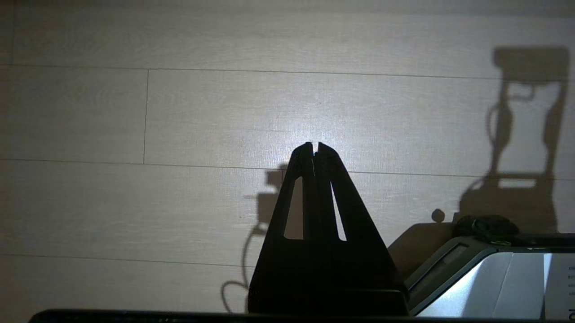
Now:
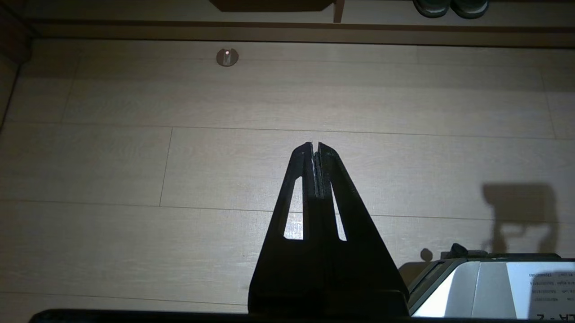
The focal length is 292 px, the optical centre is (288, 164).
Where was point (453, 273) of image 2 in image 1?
[478, 265]
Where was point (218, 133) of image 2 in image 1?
[204, 76]
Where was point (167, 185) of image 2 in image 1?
[150, 140]
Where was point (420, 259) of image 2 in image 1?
[431, 220]
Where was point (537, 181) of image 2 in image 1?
out of view
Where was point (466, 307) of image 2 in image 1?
[489, 300]
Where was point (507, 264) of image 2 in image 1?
[545, 256]
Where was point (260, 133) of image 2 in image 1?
[254, 75]
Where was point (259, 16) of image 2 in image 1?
out of view
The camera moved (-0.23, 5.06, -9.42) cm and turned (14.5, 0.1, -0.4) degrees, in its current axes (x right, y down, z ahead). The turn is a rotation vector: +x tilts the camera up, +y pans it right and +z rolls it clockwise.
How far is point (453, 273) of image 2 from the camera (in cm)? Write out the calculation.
Same point in image 1: (478, 265)
Lens distortion: small
With the camera's turn undone = (478, 265) rotated by (-14.5, -0.1, 0.4) degrees = (502, 359)
Shift in y = 359 − 273 = 86 px
Pixels from centre = 359 − 164 = 195 px
Depth = (focal length × move down − pixels from centre × move ahead) / shift = (292 × 5.06 − 195 × (-9.42)) / 86 = (1477.52 − (-1836.9)) / 86 = 3314.42 / 86 = 38.5 cm
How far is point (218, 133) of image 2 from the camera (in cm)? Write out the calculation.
Same point in image 1: (204, 76)
Lens distortion: small
With the camera's turn undone = (204, 76) rotated by (-14.5, -0.1, 0.4) degrees = (207, 152)
Shift in y = 152 − 133 = 19 px
Pixels from centre = 152 − 164 = -12 px
Depth = (focal length × move down − pixels from centre × move ahead) / shift = (292 × 5.06 − (-12) × (-9.42)) / 19 = (1477.52 − 113.04) / 19 = 1364.48 / 19 = 71.8 cm
